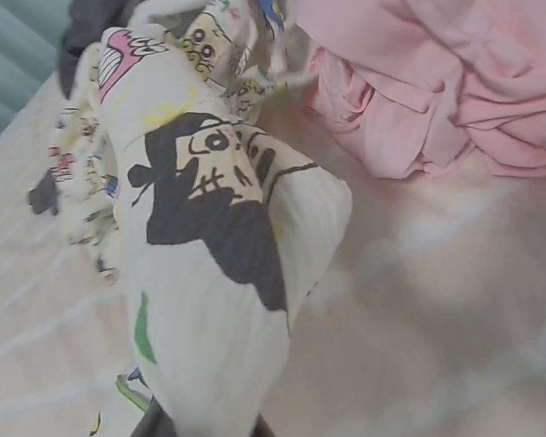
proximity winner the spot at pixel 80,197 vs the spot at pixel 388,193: spot at pixel 388,193
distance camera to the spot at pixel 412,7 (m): 0.13
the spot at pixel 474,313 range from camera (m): 0.14
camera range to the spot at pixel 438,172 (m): 0.17
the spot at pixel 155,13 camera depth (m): 0.25
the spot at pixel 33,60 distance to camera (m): 0.98
